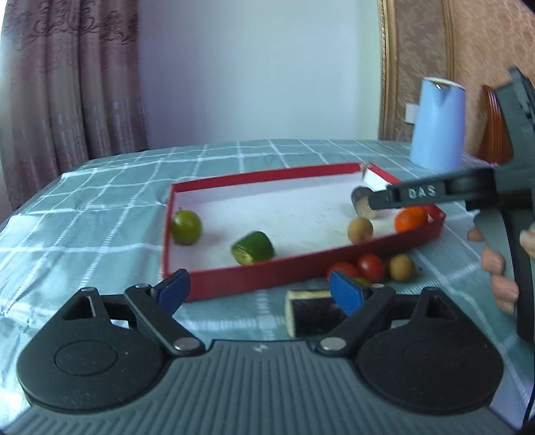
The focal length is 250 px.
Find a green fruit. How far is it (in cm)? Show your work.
Pixel: (186, 225)
Endpoints: (186, 210), (186, 245)
Apparent size = 245 - 210 = 35 px
Real size ≈ 3.7 cm
Distance from the camera = focal length * real size / apparent size = 250 * 3.7 / 35 = 26.4 cm
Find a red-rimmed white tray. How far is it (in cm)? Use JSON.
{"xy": [303, 209], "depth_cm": 32.8}
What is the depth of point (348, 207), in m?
0.330
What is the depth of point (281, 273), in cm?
19.8
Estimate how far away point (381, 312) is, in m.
0.074
